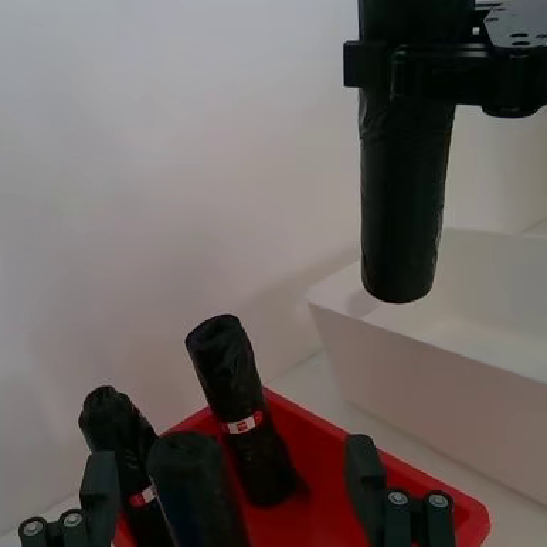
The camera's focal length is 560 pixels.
How much jaw opening does the black roll at (220, 349) require?
about 39 millimeters
I need the actual distance from the black roll at (220, 349) to the white box at (483, 367), not the on-screen one.
about 174 millimeters
